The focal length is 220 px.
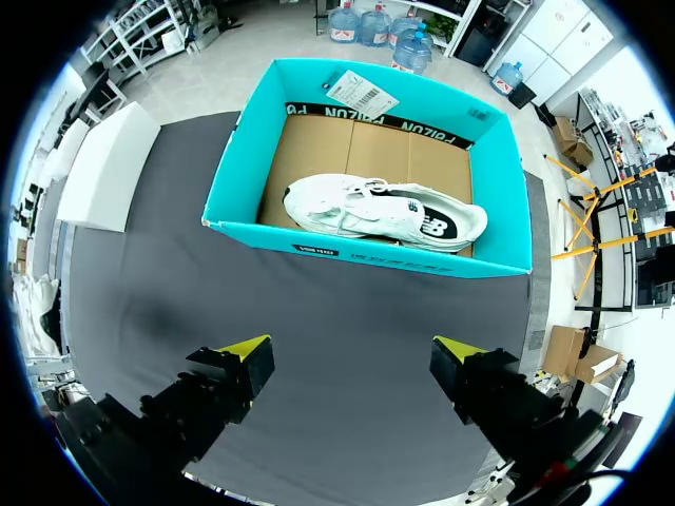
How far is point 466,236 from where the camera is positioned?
27.8 cm

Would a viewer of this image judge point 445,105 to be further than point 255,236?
Yes

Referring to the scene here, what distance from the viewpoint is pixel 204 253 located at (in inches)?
13.26

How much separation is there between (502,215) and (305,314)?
35.8 cm

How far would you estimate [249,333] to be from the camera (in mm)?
331

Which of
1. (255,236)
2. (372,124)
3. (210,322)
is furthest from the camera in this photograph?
(372,124)

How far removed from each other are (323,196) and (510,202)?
0.28m

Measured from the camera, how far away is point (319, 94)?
0.31 meters

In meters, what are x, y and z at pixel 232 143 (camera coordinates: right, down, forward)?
(-0.144, -0.138, 0.210)

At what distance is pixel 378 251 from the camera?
23.2cm

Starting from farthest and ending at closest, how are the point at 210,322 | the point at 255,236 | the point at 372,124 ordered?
the point at 372,124, the point at 210,322, the point at 255,236

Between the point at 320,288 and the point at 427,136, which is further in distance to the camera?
the point at 427,136

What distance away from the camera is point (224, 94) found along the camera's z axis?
37.6 cm

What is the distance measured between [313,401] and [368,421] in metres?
0.11

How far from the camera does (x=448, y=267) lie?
0.870ft

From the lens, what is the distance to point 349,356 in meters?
0.34

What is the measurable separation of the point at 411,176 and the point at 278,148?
255 millimetres

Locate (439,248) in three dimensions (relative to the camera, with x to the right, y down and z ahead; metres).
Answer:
(0.122, -0.016, 0.299)

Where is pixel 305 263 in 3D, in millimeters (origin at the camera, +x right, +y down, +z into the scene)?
(-78, 6, 353)

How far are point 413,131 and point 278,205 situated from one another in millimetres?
301

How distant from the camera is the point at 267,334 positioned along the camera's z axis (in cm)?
33.4

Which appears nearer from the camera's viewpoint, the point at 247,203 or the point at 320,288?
the point at 247,203

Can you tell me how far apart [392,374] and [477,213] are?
11.55 inches
